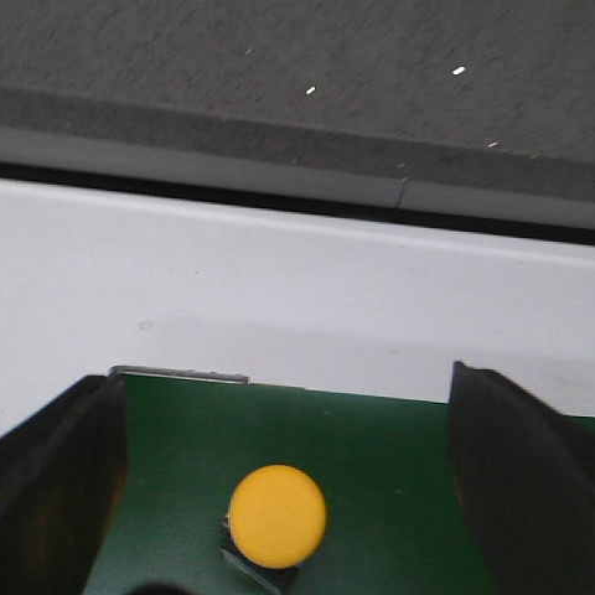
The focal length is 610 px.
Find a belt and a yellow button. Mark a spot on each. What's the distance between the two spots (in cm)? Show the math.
Belt: pixel (384, 460), depth ≈ 32.5 cm
Yellow button: pixel (275, 516), depth ≈ 23.5 cm
Offset in the image plane ≈ 5.7 cm
Depth offset = 32.5 - 23.5 = 9.0 cm
Straight-line distance = √(offset in the image plane² + depth offset²) = √(5.7² + 9.0²) = 10.7 cm
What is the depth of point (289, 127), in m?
0.42
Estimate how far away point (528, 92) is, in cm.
43.7
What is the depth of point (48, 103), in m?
0.43
